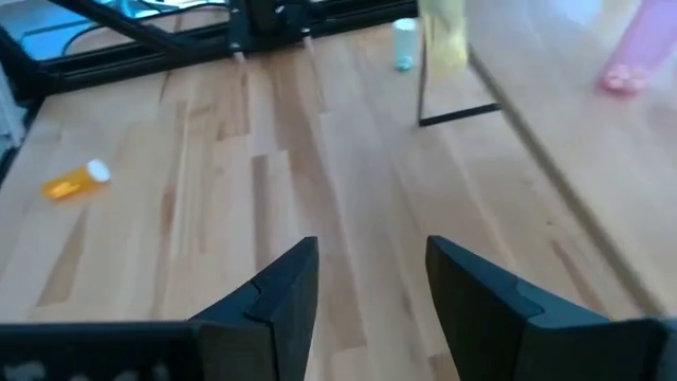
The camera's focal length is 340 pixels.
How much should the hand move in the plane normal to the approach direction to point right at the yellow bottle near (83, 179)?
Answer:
The gripper should go 12.4 in to the left and 2.8 in down.
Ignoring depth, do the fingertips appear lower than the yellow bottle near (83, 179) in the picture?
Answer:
Yes.
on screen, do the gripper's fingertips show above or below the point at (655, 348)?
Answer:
In the photo, the gripper's fingertips are above the point at (655, 348).
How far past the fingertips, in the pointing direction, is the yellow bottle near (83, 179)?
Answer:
About 10.8 in, forward only.
